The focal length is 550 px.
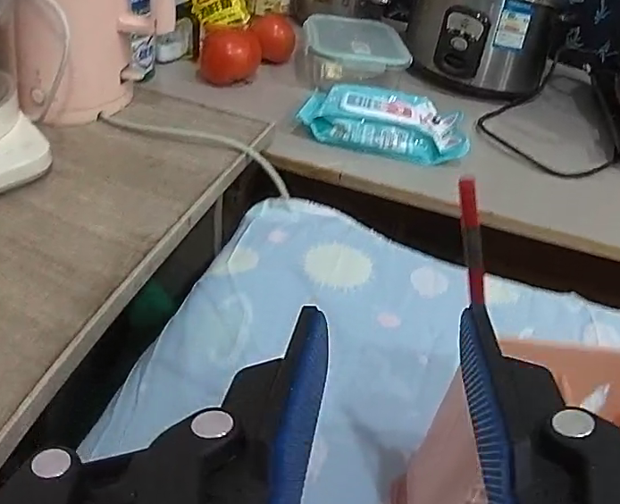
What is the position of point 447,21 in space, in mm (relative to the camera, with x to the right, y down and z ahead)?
(199, -342, 747)

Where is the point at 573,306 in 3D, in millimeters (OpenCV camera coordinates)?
(251, 59, 488)

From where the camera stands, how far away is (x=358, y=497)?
0.326 meters

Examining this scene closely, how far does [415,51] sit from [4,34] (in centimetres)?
61.3

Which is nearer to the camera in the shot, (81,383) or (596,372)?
(596,372)

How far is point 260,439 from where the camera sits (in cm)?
8.2

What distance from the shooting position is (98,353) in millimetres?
399

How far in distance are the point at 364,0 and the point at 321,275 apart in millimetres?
653

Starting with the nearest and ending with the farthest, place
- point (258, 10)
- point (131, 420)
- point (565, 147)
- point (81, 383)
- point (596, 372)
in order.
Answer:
point (596, 372) < point (131, 420) < point (81, 383) < point (565, 147) < point (258, 10)

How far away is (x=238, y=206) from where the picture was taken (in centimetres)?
60.8

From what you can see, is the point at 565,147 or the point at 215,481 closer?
the point at 215,481

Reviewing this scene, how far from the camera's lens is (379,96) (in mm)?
660

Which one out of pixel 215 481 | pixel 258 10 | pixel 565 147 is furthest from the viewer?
pixel 258 10

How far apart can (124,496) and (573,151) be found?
0.782 meters

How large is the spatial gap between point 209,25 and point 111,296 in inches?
23.26

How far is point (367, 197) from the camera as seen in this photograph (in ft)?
2.024

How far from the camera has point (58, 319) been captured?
353mm

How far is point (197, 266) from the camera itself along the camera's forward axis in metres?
0.538

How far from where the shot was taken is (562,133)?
0.764m

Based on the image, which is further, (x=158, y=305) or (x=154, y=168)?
(x=154, y=168)

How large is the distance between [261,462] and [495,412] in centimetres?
3.9

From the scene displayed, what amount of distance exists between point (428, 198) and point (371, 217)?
0.074 meters

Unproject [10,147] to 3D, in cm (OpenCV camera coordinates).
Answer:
(-28.5, -8.7, 45.5)
